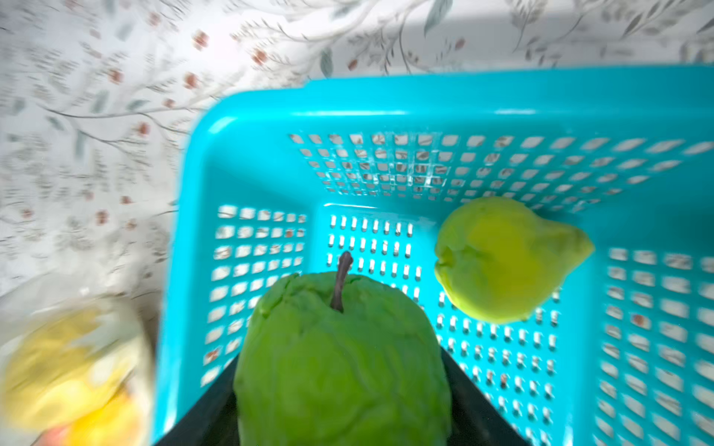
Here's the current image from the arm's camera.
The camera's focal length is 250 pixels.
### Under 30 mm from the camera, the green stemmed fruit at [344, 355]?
no

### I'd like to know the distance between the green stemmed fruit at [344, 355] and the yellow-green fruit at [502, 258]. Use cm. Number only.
10.0

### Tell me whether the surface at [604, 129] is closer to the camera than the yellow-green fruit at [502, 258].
yes

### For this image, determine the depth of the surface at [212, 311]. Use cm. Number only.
13.5

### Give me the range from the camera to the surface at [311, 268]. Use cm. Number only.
21.1

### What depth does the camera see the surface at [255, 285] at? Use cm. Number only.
16.2

